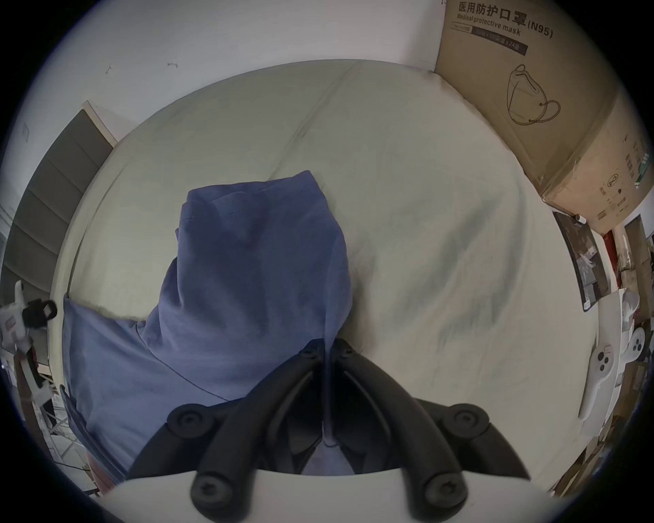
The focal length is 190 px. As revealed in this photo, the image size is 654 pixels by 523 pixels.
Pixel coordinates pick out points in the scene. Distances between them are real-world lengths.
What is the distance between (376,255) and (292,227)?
66 millimetres

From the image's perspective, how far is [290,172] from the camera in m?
0.173

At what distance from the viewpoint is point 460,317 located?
0.116m

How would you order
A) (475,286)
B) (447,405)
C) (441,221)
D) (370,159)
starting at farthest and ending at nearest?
(370,159) → (441,221) → (475,286) → (447,405)

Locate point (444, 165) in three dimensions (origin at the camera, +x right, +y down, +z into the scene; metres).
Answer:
(0.130, -0.106, 0.171)

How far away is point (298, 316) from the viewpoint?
0.391 ft

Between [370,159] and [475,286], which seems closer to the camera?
[475,286]

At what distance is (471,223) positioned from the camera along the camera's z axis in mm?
143

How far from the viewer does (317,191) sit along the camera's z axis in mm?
156

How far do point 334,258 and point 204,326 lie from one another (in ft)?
0.331

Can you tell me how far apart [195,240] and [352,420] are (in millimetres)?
151

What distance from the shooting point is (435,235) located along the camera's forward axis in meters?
0.141

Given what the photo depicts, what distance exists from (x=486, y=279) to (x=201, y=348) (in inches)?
8.83

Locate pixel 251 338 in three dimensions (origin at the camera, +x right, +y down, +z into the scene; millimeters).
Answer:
(-48, 50, 112)

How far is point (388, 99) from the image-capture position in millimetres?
234

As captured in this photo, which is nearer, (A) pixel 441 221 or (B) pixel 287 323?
(B) pixel 287 323

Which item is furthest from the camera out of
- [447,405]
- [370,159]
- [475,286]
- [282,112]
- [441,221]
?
[282,112]

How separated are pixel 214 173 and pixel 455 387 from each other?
30.5cm

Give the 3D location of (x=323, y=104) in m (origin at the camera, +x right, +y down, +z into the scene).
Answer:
(-0.005, -0.236, 0.228)

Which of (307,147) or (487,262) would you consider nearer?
(487,262)

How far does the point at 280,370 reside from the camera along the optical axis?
0.238 feet

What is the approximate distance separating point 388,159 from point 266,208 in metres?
0.130

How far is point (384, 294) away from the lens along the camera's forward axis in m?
0.127
